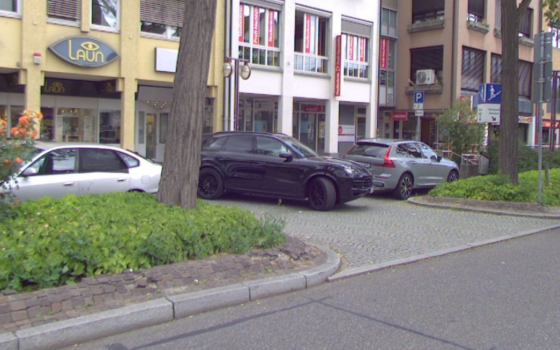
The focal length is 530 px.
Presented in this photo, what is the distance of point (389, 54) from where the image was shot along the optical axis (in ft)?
99.0

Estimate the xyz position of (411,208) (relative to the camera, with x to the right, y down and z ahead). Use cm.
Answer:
(306, 73, 1256)

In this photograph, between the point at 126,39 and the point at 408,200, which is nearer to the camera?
the point at 408,200

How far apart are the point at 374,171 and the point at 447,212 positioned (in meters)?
3.46

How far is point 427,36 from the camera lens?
2935 centimetres

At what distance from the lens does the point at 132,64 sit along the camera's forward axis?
18.2 meters

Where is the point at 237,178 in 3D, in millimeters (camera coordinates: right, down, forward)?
(-1040, 86, 12998)

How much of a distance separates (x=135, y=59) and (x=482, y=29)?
791 inches

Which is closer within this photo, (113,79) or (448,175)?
(448,175)

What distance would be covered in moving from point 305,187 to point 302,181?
0.15 metres

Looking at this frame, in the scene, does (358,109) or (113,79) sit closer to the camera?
(113,79)

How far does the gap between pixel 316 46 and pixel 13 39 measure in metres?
13.4

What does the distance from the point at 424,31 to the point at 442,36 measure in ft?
3.88

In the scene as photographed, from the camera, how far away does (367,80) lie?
27110 millimetres

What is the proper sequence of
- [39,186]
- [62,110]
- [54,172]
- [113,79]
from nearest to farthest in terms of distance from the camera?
[39,186] → [54,172] → [113,79] → [62,110]

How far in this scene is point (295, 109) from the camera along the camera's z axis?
27.4 meters

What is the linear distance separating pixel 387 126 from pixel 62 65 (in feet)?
72.0

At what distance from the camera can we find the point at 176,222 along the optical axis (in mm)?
6068

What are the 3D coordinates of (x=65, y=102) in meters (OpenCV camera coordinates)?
(-7.89, -2.57, 19.25)

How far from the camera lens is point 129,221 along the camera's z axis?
5725 millimetres

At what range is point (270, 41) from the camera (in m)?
22.7

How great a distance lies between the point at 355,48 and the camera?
26.5m

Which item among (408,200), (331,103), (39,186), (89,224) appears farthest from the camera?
(331,103)
